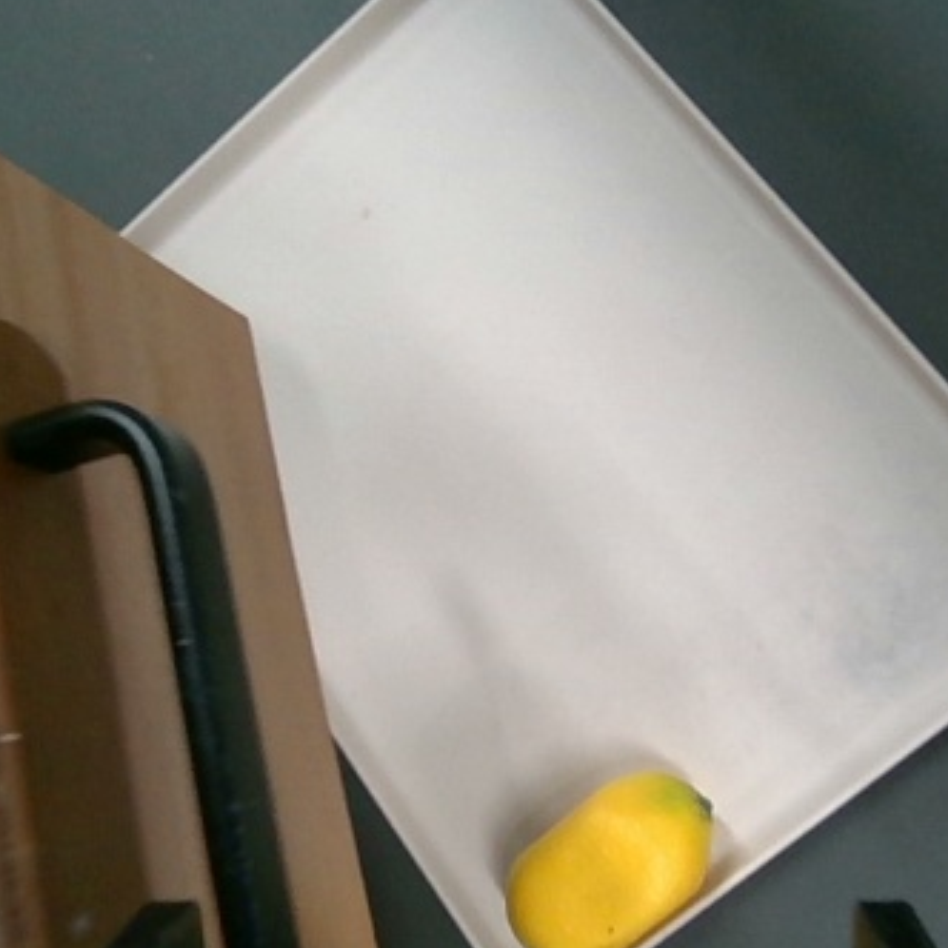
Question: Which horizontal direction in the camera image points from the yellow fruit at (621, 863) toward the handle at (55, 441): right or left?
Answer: Left.

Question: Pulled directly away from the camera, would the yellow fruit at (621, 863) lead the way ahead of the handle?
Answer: Yes.

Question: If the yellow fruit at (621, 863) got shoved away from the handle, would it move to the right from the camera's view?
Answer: Yes.

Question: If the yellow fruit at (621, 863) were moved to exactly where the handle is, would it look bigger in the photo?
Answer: Yes.

